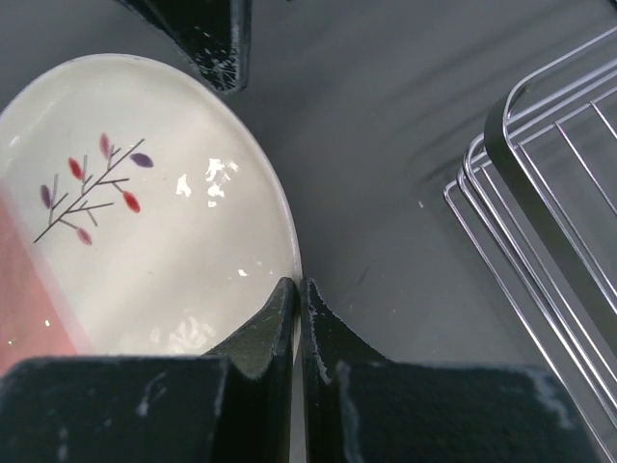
depth offset point (357, 110) relative to point (219, 154): 10 cm
depth offset point (420, 92) relative to point (219, 282): 10 cm
depth offset point (414, 57) relative to point (189, 97): 11 cm
camera-to-point (465, 349) distance: 23 cm
dist point (219, 282) to point (189, 97): 8 cm
